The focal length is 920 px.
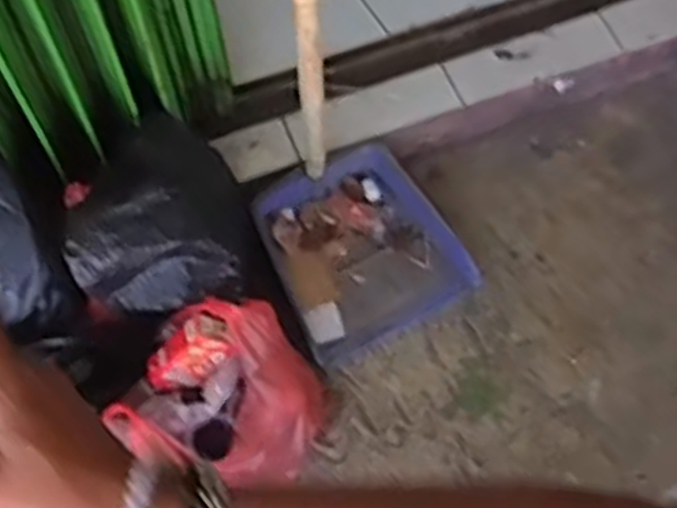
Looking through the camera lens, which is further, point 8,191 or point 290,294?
point 290,294

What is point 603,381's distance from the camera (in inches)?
57.57

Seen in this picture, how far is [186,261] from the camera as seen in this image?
4.193 feet

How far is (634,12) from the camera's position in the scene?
1.636m

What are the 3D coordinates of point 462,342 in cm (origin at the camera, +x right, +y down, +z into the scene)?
(19.5, 14.2, 150.1)

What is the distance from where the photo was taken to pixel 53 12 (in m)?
1.187

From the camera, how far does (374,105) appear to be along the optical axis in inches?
62.83

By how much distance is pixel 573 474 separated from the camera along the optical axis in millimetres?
1406

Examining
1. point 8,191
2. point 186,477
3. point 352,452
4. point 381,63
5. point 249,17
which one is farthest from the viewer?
point 249,17

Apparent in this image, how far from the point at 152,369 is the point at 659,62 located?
1020mm

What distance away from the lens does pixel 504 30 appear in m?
1.662

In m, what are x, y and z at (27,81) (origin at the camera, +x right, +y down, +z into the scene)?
(-0.429, -0.238, 1.239)

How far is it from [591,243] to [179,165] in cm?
68.4

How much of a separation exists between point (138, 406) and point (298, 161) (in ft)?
1.647

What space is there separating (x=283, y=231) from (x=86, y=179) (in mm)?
344

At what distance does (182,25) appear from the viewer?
1.369 metres

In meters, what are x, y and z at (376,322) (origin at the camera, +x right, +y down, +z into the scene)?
(0.058, 0.113, 1.511)

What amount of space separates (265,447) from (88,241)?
0.379 metres

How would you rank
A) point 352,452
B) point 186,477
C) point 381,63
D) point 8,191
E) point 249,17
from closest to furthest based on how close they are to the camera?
point 186,477 → point 8,191 → point 352,452 → point 381,63 → point 249,17

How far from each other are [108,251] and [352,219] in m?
0.486

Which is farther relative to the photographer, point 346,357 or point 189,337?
point 346,357

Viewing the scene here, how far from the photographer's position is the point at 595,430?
1439 mm

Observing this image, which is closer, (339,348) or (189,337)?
(189,337)
